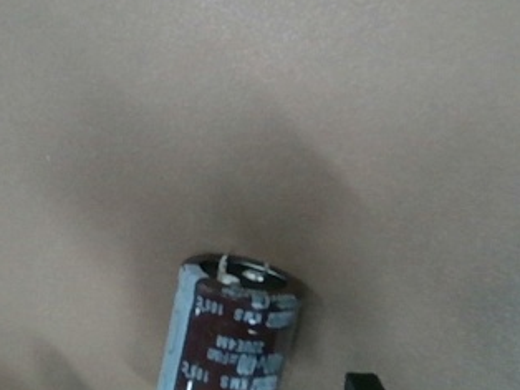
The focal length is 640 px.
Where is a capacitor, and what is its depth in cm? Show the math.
Position in the image: (234, 321)
Edge pixels: (164, 356), (278, 378)
Size in pixels = sqrt((278 - 164)^2 + (378 - 356)^2) = 116 px
Actual size ≈ 2.7 cm
Depth = focal length * actual size / size in pixels = 640 * 2.7 / 116 = 14.9 cm
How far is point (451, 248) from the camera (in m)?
0.16
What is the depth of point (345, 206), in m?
0.16
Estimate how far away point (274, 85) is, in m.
0.16
